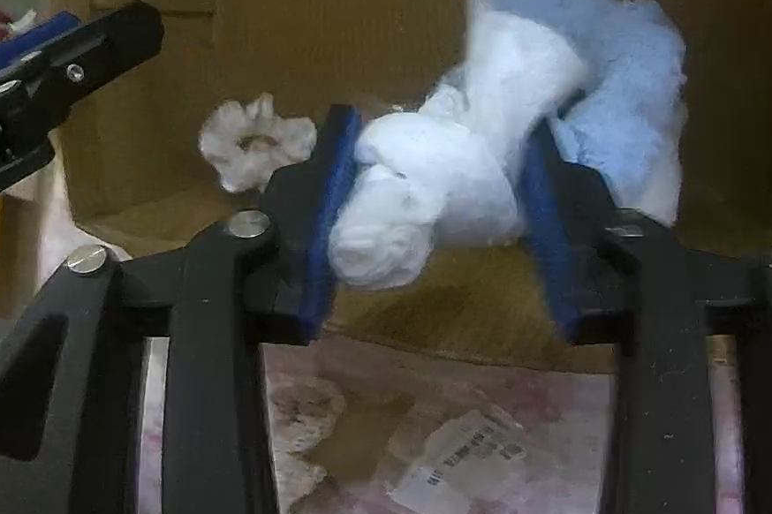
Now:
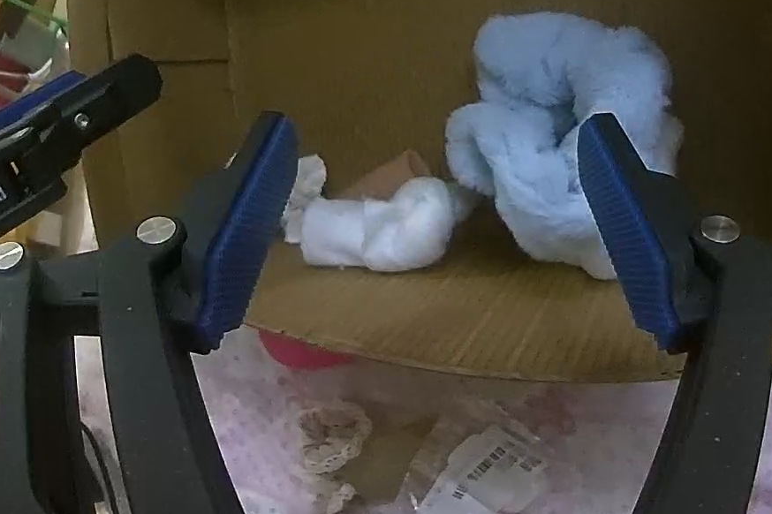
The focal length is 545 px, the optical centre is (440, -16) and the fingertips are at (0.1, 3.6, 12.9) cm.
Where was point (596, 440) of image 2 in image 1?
[580, 428]
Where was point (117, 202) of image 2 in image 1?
[90, 167]
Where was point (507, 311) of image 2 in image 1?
[498, 293]
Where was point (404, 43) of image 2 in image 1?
[398, 2]
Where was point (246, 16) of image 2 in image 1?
out of view
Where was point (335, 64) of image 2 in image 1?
[324, 21]
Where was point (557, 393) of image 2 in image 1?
[536, 379]
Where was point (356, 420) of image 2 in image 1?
[329, 398]
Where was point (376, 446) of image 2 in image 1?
[348, 424]
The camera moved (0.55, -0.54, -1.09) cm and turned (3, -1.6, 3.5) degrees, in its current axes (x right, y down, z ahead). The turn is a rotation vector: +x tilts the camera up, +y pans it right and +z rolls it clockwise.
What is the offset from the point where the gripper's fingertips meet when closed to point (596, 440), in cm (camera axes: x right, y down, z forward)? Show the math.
Same point in image 1: (580, 428)
Lens distortion: large, but it has little effect on this depth
With the camera's turn undone = (580, 428) rotated by (-3, 1.6, -3.5) degrees = (632, 471)
Disparity in x = 632 - 596 = 36 px
Pixels from centre = 632 - 440 = 192 px
Depth = (focal length · move right - pixels from centre · move ahead) / disparity = (545 · 0.55 - 192 · (-1.09)) / 36 = (299.75 - (-209.28)) / 36 = 509.03 / 36 = 14.1 cm
Right of the camera ≈ 5.7 cm
Down from the camera ≈ 16.7 cm
From the fingertips = (right, down, depth) - fingertips = (5.7, 16.7, 14.1) - (0.1, 3.6, 12.9) = (5.6, 13.1, 1.2) cm
Would closing now pinch that exact spot? no
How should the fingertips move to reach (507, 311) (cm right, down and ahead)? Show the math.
Same point in image 1: (498, 293)
Lens distortion: large, but it has little effect on this depth
With the camera's turn undone = (498, 293) rotated by (-3, 1.6, -3.5) degrees = (536, 328)
Disparity in x = 536 - 507 = 29 px
Pixels from centre = 536 - 440 = 96 px
Depth = (focal length · move right - pixels from centre · move ahead) / disparity = (545 · 0.55 - 96 · (-1.09)) / 29 = (299.75 - (-104.64)) / 29 = 404.39 / 29 = 13.9 cm
Right of the camera ≈ 2.0 cm
Down from the camera ≈ 9.6 cm
From the fingertips = (right, down, depth) - fingertips = (2.0, 9.6, 13.9) - (0.1, 3.6, 12.9) = (1.9, 6.0, 1.0) cm
Would closing now pinch that exact spot? no
